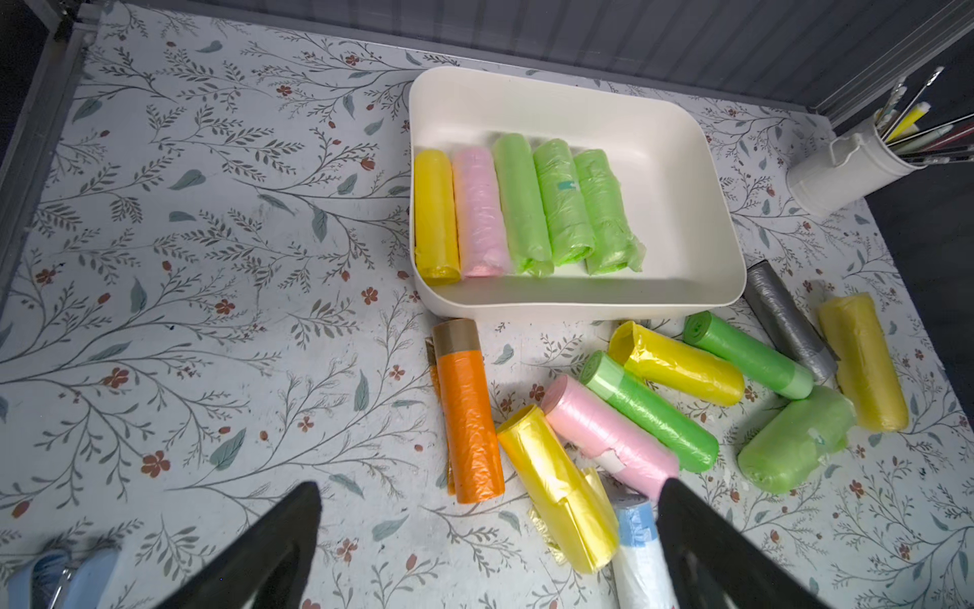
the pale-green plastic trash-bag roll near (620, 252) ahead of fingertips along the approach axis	0.29 meters
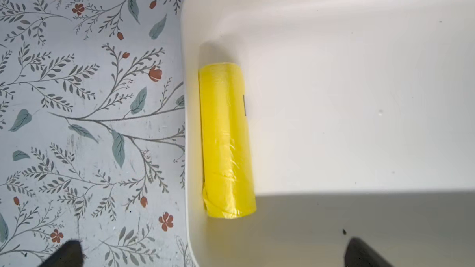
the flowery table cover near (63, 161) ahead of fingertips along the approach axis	0.18 meters
